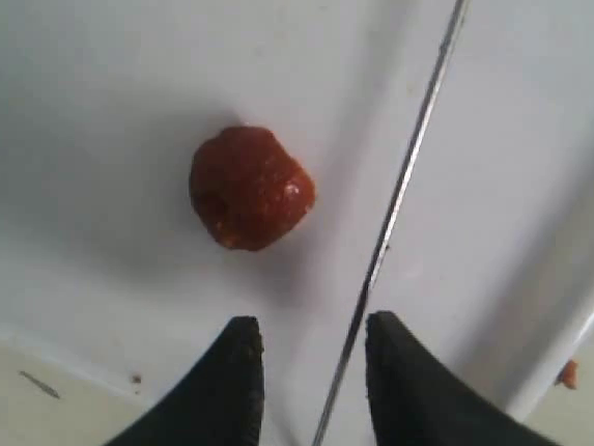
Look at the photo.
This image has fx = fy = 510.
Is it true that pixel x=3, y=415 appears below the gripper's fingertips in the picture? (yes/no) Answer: yes
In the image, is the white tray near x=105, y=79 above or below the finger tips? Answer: above
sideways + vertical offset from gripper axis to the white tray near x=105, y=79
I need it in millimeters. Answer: left 51 mm / up 59 mm
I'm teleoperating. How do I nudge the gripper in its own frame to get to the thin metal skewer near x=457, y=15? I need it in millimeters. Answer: right 34 mm / up 74 mm / forward 24 mm
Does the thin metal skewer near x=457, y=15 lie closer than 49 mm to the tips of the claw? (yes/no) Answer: no
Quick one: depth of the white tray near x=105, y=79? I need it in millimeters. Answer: around 128 mm
